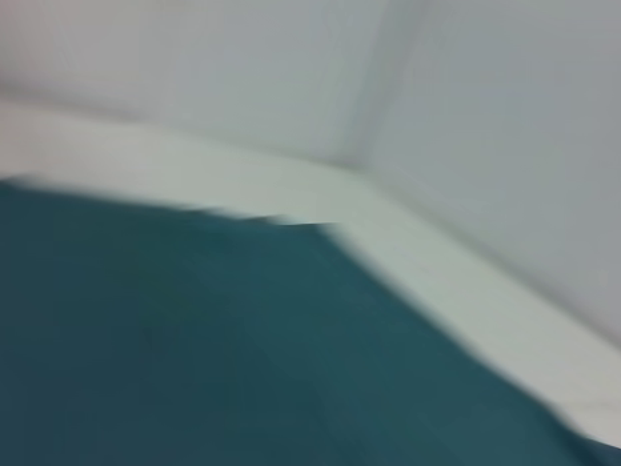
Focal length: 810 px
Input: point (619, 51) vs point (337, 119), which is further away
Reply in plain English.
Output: My answer is point (337, 119).
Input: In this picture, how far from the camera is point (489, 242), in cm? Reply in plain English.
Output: Maybe 101.0 centimeters.
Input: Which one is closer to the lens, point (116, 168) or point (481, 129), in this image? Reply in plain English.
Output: That would be point (116, 168).
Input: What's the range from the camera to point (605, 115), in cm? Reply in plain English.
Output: Approximately 88.6 centimeters.
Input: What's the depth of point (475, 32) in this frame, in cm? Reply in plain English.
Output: That's 104.7 centimeters.
